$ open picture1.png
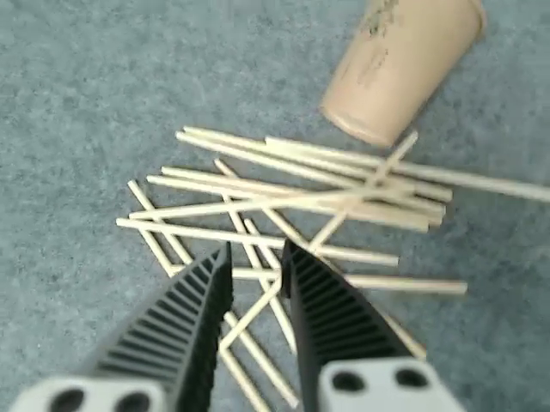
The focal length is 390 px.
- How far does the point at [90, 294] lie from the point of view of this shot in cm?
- Roughly 28.2cm
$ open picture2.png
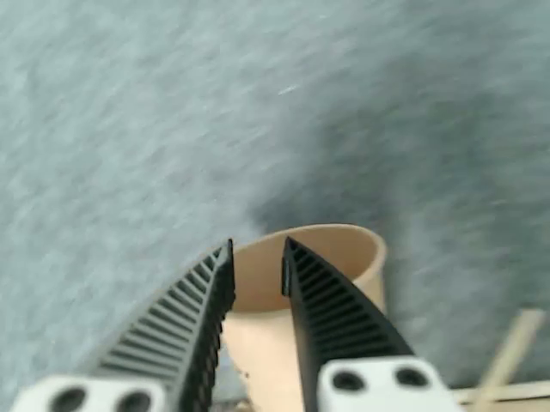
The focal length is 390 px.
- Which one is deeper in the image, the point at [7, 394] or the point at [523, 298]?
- The point at [7, 394]
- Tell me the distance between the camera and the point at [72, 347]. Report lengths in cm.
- Roughly 23.6cm
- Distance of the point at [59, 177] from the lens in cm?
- Roughly 23.7cm
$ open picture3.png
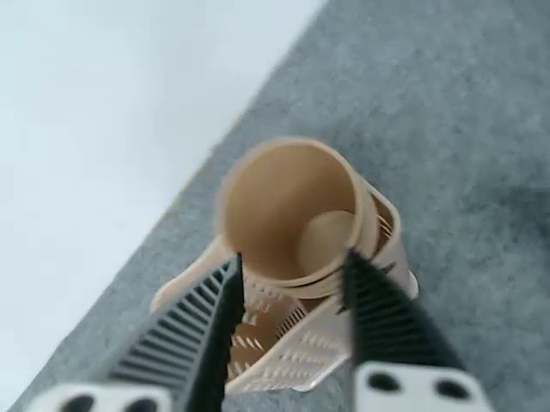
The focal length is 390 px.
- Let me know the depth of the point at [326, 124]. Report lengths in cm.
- Roughly 41.7cm
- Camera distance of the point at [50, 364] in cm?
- Roughly 47.5cm
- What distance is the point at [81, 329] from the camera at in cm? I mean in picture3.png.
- Roughly 47.1cm
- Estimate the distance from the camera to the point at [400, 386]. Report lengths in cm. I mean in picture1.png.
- Roughly 7.4cm
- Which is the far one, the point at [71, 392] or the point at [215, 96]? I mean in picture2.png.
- The point at [215, 96]
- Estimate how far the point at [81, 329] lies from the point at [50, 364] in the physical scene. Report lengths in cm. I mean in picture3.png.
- Roughly 6.1cm
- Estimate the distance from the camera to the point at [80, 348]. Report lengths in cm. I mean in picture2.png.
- Roughly 23.5cm
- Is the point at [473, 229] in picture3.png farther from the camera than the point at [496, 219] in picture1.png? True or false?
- True
